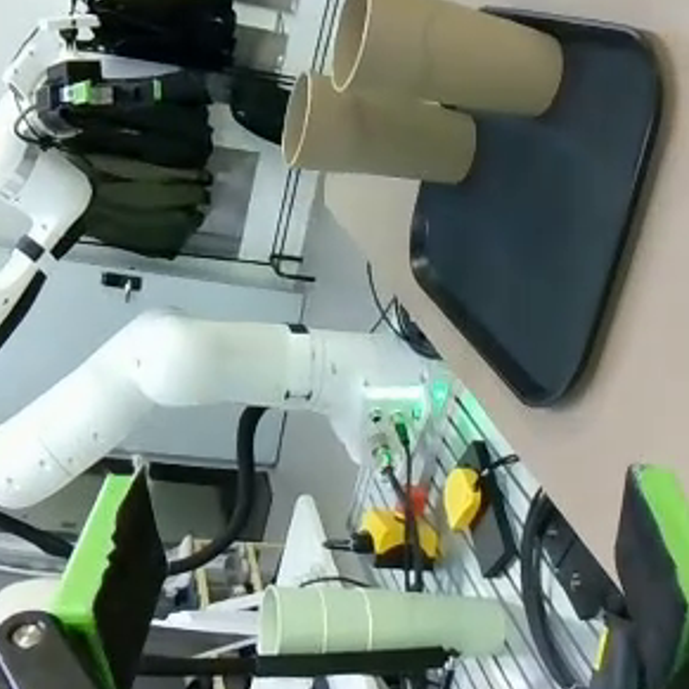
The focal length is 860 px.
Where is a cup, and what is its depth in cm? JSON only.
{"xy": [413, 43], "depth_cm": 57.0}
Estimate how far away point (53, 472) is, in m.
0.988
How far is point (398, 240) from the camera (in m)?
0.908
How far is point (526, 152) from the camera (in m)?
0.659
